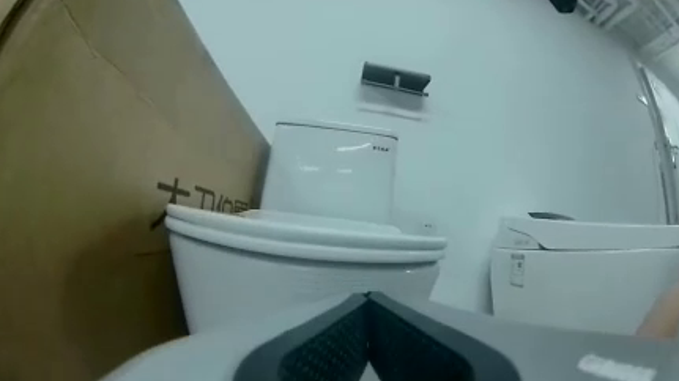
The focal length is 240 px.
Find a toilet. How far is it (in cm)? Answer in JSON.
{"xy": [323, 235], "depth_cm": 15.8}
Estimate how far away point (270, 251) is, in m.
0.153
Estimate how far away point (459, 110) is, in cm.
105.2
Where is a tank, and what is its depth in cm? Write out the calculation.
Position in the image: (326, 169)
Edge pixels: (269, 163), (394, 178)
Size in the image = √((394 − 269)² + (178 − 163)²) = 126 px
Real size ≈ 35.5 cm
Depth = focal length × real size / size in the image = 240 × 35.5 / 126 = 67.6 cm
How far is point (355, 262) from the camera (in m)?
0.167
